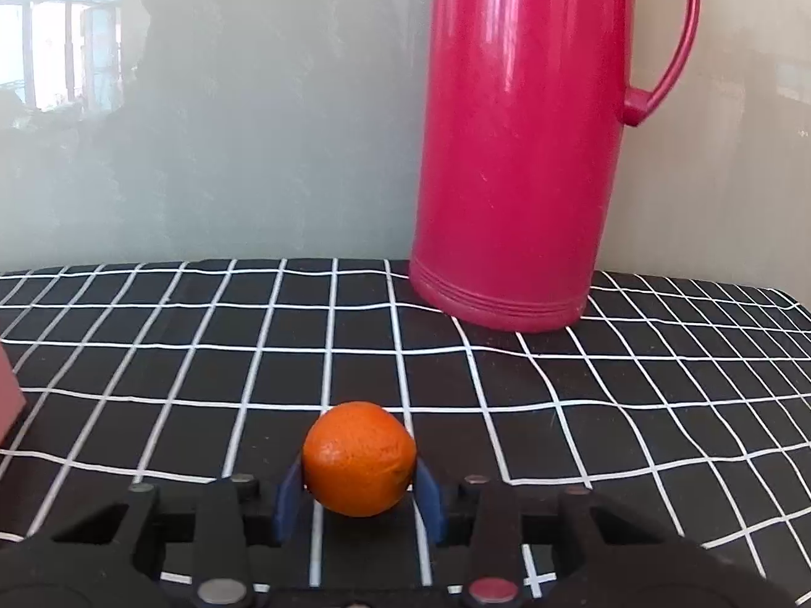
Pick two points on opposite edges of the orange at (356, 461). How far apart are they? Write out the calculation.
Physical span: about 3.3 cm
Endpoints: (318, 500), (398, 421)
Span in the image = sqrt((398 - 318)^2 + (500 - 421)^2) = 112 px
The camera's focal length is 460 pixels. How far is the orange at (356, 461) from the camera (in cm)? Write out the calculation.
Depth = focal length * physical span / span in the image = 460 * 3.3 / 112 = 13.6 cm
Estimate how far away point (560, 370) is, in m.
0.243
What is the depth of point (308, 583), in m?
0.141
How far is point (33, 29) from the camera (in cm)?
24.8
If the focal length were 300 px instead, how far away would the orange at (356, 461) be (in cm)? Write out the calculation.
Depth = focal length * physical span / span in the image = 300 * 3.3 / 112 = 8.8 cm
